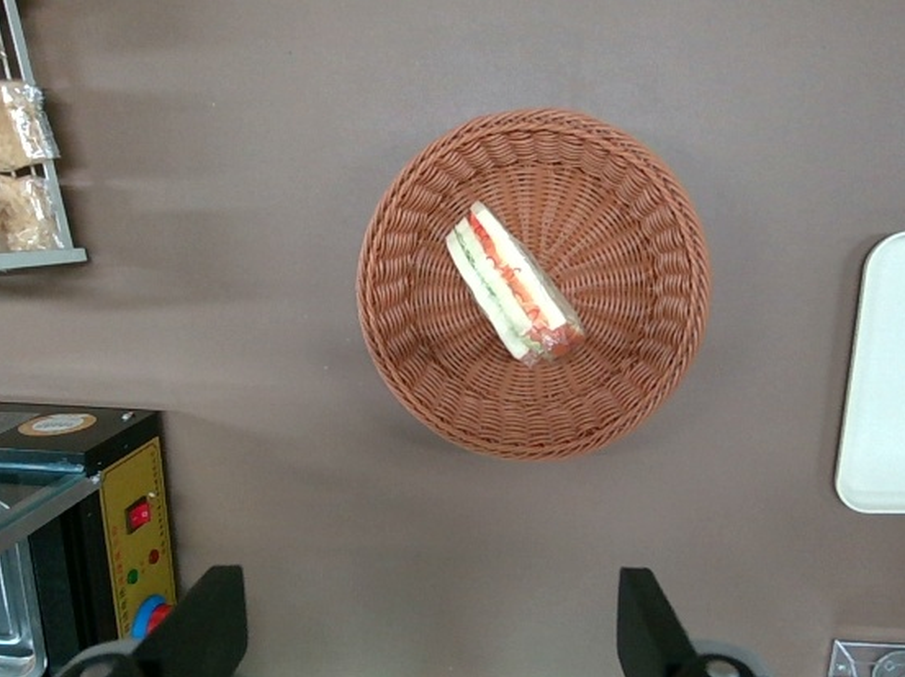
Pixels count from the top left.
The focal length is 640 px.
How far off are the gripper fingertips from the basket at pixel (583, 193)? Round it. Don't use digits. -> forty-four centimetres
